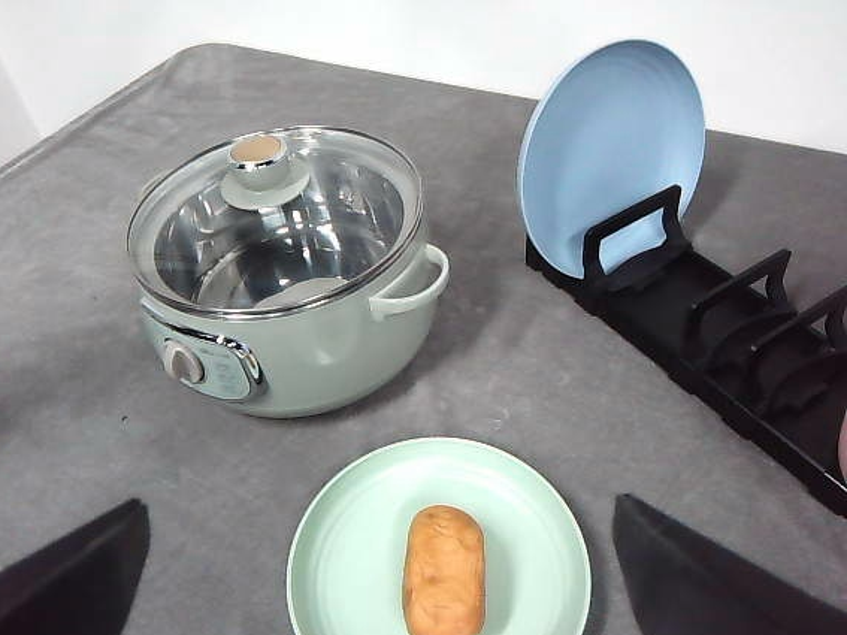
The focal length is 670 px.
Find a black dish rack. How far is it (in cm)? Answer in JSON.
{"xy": [785, 410], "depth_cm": 51.0}
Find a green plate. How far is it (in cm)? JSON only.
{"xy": [347, 553], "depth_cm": 47.9}
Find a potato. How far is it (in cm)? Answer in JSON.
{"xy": [444, 575], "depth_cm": 41.3}
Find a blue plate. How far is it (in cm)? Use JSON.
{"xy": [616, 130], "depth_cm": 59.8}
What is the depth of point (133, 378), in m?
0.63
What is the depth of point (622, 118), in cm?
59.4
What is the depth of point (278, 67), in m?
1.02
